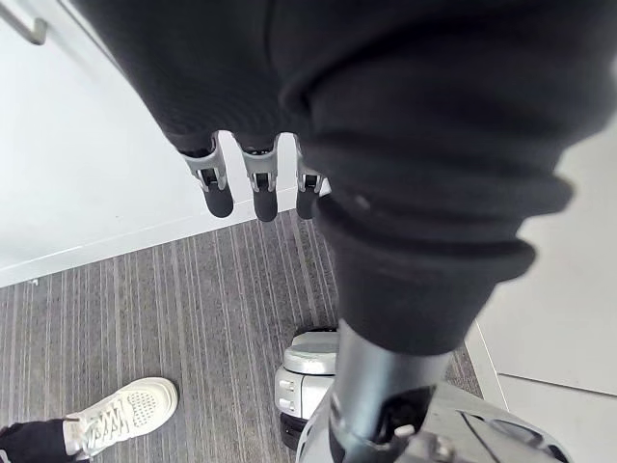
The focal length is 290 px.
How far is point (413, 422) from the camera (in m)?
0.084
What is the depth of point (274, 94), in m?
0.070
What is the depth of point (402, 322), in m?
0.069
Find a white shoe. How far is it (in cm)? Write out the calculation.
Position in the image: (145, 404)
Opposite edges: (114, 394), (132, 437)
Apparent size = √((132 − 114)² + (437 − 394)²) = 47 px
True size ≈ 9.3 cm
Depth = focal length × true size ÷ apparent size = 290 × 9.3 ÷ 47 = 57.4 cm
